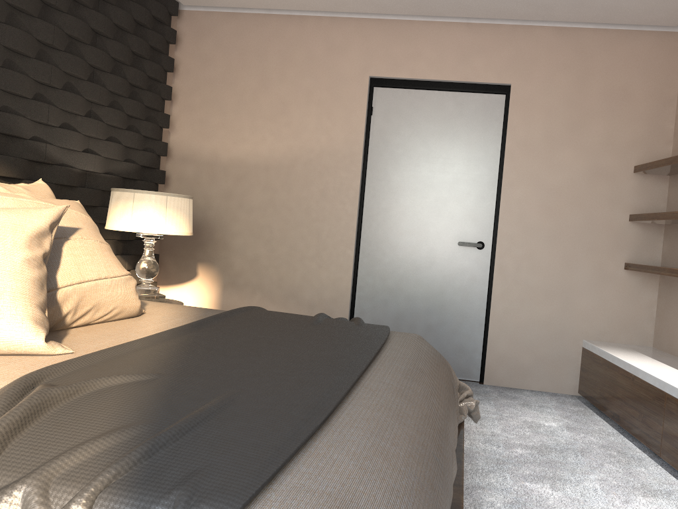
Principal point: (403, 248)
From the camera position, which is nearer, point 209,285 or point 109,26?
point 109,26

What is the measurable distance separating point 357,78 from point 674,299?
260cm

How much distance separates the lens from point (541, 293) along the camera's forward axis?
4014 millimetres

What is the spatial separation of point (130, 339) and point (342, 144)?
2699 millimetres

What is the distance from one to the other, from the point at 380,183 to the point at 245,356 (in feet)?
9.09

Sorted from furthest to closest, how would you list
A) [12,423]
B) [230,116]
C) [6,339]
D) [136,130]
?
[230,116], [136,130], [6,339], [12,423]

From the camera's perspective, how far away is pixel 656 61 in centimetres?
390

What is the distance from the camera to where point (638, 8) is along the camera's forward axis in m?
3.58

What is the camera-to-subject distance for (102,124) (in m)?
3.42

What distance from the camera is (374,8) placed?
3.96m

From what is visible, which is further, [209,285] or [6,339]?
[209,285]

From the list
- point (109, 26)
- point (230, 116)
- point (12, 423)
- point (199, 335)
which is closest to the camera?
point (12, 423)

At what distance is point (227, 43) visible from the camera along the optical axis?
4267mm

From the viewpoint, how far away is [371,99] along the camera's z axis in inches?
165

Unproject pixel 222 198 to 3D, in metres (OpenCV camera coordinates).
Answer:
(-1.33, -0.37, 4.29)

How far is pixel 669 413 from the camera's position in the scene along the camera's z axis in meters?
2.81

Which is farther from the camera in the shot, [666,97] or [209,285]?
[209,285]

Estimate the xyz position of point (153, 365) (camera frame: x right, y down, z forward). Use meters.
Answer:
(-0.58, 0.27, 1.37)

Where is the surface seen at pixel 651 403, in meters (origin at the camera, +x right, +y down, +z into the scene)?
(1.27, 0.79, 2.98)

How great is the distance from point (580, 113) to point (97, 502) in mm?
3759

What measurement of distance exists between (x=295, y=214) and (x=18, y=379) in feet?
10.3

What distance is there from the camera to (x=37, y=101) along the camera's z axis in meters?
2.91

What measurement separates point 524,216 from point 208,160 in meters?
2.33
